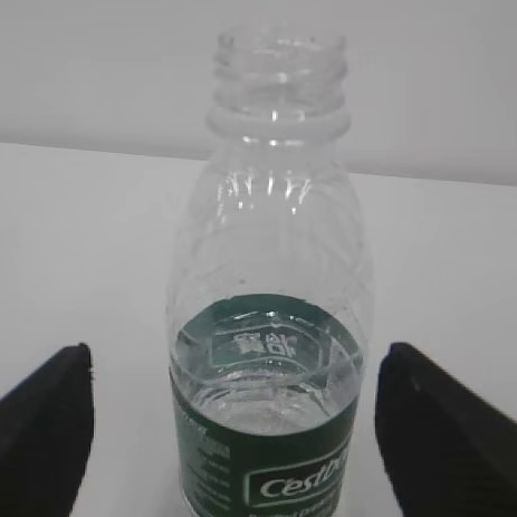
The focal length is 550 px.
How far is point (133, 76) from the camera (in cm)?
46.1
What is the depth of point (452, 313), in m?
0.306
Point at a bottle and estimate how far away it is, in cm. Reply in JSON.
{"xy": [302, 321], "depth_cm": 14.9}
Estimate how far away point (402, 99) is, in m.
0.426
